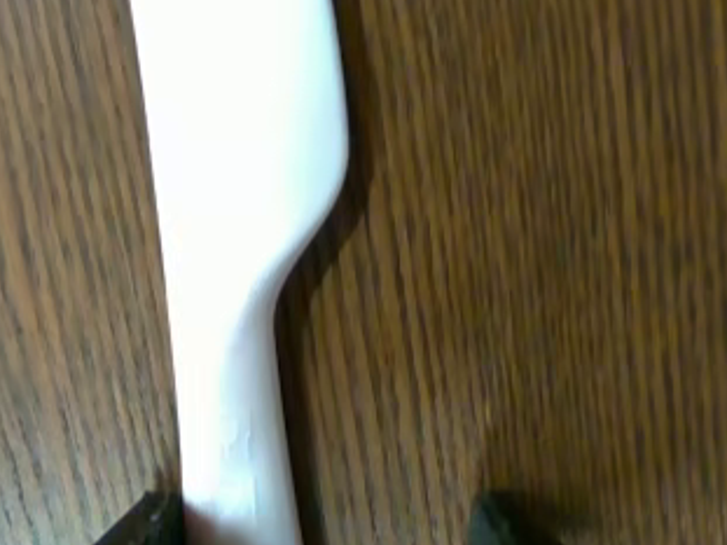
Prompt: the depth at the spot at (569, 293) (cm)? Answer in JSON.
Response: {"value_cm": 9.3}

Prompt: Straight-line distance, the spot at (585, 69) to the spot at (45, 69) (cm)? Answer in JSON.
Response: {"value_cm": 6.2}

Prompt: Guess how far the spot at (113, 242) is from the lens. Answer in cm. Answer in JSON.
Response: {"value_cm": 9.0}

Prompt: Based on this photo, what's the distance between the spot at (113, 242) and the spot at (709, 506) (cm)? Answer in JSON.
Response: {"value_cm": 8.2}

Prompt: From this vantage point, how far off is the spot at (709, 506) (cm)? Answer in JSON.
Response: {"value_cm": 9.9}

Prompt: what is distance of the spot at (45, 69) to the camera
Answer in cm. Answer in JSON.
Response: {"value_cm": 8.6}

